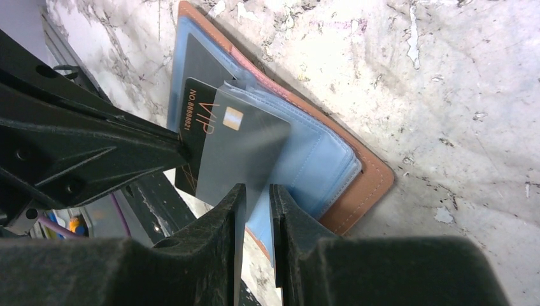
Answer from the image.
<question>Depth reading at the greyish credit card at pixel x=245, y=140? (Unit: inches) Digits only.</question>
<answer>5.7</answer>
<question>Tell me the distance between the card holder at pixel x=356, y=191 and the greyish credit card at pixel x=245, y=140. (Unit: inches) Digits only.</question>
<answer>2.4</answer>
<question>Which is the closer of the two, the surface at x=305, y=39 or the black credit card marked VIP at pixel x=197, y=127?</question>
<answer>surface at x=305, y=39</answer>
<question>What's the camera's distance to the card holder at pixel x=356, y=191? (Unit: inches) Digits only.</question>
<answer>4.7</answer>
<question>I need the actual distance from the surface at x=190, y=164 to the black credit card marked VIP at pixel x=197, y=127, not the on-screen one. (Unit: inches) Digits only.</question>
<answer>1.0</answer>
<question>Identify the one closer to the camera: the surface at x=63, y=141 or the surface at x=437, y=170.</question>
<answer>surface at x=437, y=170</answer>
